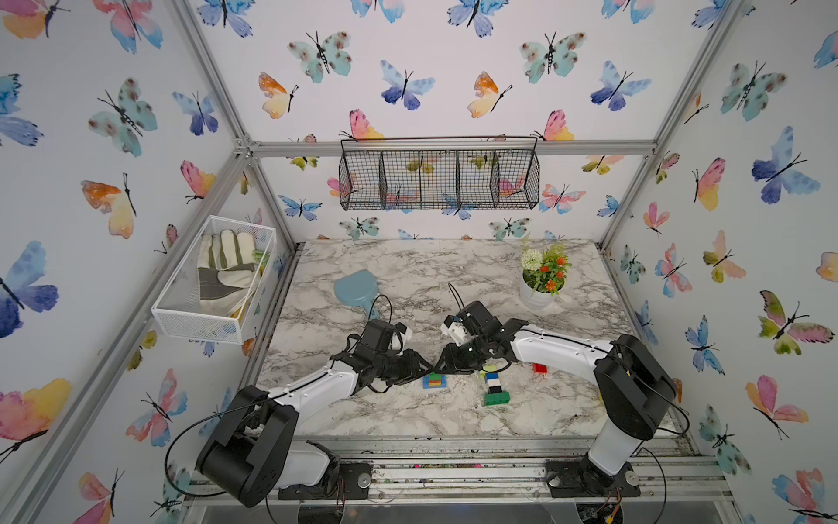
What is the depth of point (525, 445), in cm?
82.5
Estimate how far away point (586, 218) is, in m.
1.185
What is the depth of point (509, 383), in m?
0.907
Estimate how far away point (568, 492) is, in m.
0.736
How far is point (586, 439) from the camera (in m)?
0.827
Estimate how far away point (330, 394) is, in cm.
56.0
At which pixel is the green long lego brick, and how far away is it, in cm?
(491, 399), 85.8 cm
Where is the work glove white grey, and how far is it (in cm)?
(227, 260), 78.6 cm
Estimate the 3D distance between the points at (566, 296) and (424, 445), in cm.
64.8
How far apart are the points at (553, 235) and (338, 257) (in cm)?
80.9
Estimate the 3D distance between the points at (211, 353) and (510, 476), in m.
0.799
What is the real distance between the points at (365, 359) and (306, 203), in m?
0.666
